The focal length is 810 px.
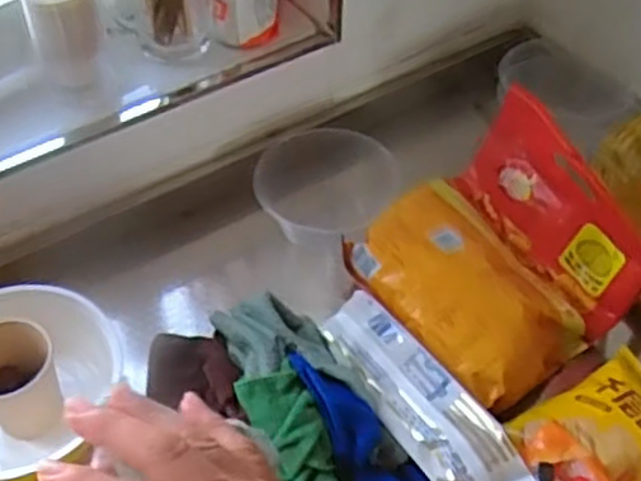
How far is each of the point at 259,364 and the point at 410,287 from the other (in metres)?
0.147

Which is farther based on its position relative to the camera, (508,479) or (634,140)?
(634,140)

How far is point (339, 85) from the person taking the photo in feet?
2.854

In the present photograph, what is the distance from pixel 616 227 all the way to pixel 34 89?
53.3 cm

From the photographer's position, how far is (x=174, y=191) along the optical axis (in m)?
0.823

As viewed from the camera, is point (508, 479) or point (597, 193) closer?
point (508, 479)

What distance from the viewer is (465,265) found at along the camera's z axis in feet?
2.292

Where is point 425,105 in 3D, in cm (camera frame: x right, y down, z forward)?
(12.7, -16.2, 98.0)

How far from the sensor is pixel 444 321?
0.675 metres

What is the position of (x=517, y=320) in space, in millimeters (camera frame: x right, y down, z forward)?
(163, 66, 672)

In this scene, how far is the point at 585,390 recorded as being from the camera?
0.659 metres

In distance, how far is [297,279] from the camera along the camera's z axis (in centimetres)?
108.3

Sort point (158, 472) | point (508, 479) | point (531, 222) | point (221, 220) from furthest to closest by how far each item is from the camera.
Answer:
point (221, 220), point (531, 222), point (508, 479), point (158, 472)

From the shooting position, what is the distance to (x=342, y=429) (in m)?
0.624

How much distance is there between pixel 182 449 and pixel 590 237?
49.1 cm

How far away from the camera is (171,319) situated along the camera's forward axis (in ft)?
3.424

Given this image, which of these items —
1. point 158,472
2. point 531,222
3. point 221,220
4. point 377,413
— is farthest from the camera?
point 221,220

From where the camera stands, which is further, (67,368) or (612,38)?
(612,38)

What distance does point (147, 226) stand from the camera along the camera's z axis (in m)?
0.840

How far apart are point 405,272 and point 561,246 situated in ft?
0.525

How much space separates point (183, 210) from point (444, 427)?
36.9cm

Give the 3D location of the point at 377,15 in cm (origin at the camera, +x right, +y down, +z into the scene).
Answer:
(5.9, -23.1, 84.0)

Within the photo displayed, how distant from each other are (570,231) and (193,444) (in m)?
0.494
